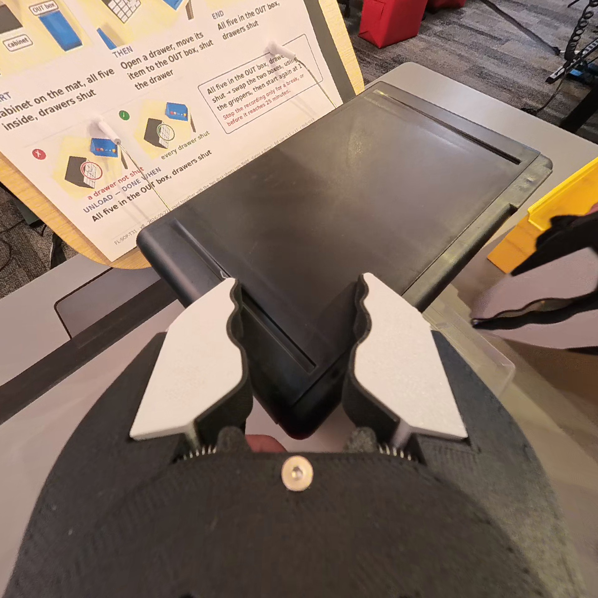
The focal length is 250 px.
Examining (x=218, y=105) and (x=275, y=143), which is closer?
(x=218, y=105)

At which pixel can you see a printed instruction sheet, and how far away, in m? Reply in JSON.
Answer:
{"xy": [155, 97], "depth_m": 0.199}

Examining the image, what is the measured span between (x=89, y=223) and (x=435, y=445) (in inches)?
9.87

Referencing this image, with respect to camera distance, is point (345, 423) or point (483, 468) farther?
point (345, 423)

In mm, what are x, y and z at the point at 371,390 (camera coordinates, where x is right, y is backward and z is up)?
(20, -69, -25)

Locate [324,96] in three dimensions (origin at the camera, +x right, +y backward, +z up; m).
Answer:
(0.027, -0.265, 0.214)

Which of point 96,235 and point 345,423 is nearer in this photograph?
point 96,235

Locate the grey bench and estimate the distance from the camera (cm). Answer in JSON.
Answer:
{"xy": [39, 307], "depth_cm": 37.6}

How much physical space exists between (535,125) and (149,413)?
81.9 cm

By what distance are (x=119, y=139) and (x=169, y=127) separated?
1.68 inches

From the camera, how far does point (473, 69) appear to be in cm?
190.3

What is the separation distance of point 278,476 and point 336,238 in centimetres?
13.2

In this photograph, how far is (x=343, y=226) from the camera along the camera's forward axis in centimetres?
15.9

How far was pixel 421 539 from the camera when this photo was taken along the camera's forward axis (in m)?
0.041

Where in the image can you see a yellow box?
(550, 213)

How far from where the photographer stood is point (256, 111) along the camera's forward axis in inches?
9.30

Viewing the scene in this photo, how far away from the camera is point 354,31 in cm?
217.4

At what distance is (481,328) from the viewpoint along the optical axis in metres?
0.211

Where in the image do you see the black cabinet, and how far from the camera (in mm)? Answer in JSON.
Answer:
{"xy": [339, 207], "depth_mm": 166}

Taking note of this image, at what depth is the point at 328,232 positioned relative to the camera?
0.157 m

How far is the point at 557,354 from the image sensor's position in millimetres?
336
